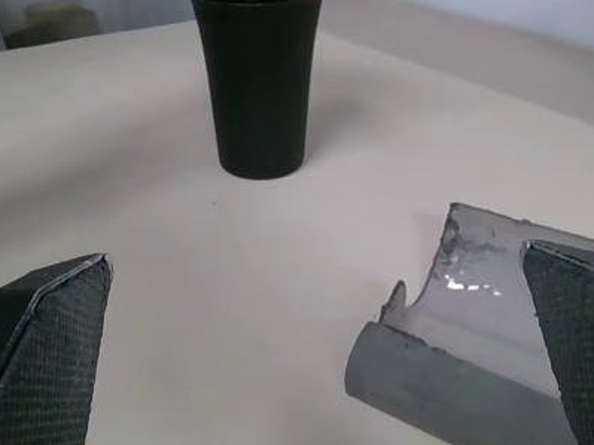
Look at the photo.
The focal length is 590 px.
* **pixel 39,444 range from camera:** 6.7 cm
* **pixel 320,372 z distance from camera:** 24.6 cm
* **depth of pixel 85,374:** 8.5 cm
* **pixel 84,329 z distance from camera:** 8.6 cm
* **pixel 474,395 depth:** 20.8 cm
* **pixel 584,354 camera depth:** 8.6 cm
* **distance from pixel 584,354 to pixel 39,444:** 7.4 cm
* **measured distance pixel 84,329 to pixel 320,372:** 17.2 cm
